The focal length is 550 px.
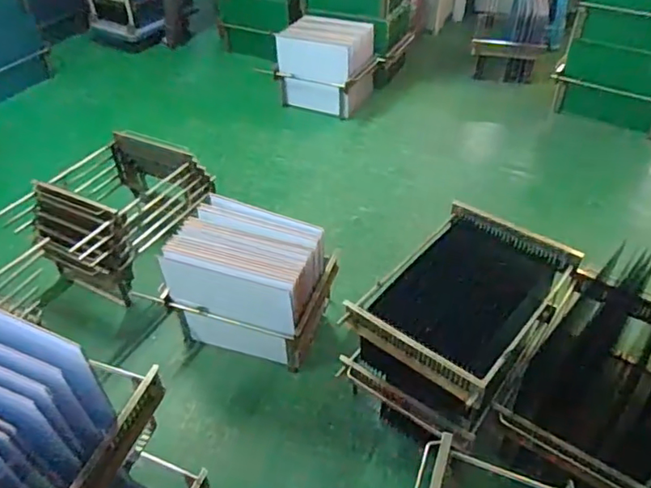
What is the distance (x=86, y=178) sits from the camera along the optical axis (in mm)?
2360

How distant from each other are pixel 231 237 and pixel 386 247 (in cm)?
85.6

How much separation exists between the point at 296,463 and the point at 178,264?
28.45 inches

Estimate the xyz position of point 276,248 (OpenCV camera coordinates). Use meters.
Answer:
(-0.156, 0.014, 1.743)

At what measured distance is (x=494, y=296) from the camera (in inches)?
69.55

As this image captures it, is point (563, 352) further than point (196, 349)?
No

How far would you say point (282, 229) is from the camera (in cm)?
179.4

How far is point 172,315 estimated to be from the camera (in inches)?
78.59

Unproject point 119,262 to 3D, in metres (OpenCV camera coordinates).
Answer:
(-0.774, 0.071, 2.027)

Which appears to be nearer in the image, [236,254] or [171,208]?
[236,254]

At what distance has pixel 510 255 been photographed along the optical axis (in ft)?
5.794

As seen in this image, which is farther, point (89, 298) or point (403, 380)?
point (89, 298)

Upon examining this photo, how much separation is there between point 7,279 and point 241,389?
2.728ft

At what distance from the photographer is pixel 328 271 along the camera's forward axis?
1970 mm

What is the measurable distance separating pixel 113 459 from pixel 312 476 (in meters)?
0.766

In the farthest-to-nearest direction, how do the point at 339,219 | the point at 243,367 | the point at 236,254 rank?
the point at 339,219, the point at 243,367, the point at 236,254

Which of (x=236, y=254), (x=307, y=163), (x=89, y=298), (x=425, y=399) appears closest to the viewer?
(x=425, y=399)

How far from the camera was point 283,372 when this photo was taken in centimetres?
196.7

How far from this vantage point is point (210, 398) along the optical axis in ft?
6.144

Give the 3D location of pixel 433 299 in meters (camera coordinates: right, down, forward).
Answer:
(0.353, 0.181, 1.803)

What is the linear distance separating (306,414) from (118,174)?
1430 mm

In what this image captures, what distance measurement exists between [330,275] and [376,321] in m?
0.523

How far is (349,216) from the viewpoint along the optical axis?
8.280 ft
